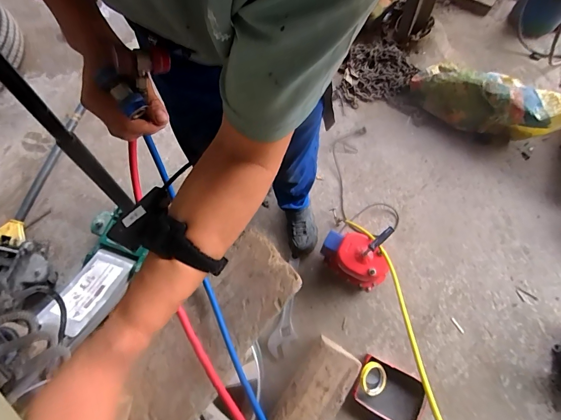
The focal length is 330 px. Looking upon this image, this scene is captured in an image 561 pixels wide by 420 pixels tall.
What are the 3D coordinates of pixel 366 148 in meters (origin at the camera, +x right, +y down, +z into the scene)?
(0.352, -0.253, 1.338)

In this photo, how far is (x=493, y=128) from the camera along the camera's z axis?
1314 mm

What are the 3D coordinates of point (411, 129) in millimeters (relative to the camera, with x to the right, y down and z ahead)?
(560, -347, 1391)

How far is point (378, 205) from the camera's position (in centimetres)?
127.5

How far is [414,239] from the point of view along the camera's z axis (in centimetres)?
127.1

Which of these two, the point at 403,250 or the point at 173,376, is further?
the point at 403,250

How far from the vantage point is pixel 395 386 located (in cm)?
108.7

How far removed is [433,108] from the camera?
54.37 inches

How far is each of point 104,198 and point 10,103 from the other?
614 millimetres

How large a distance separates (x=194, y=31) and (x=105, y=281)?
976 millimetres

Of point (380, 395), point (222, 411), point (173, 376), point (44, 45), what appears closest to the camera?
point (173, 376)

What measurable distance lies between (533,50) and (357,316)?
130.4 centimetres

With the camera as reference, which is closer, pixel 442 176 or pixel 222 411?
pixel 222 411

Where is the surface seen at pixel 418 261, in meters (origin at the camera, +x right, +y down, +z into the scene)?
(0.510, 0.185, 1.236)

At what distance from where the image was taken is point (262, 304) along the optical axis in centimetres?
68.8

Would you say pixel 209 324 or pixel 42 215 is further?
pixel 42 215

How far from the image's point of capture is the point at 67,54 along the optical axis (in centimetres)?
148.6

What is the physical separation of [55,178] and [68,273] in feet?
1.241

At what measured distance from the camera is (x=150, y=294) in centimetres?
30.1

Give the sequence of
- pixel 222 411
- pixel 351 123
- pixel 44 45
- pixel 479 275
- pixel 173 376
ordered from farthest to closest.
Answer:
pixel 44 45, pixel 351 123, pixel 479 275, pixel 222 411, pixel 173 376

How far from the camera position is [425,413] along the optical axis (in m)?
1.076

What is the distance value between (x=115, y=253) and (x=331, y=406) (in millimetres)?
824

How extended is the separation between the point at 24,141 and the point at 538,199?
6.738ft
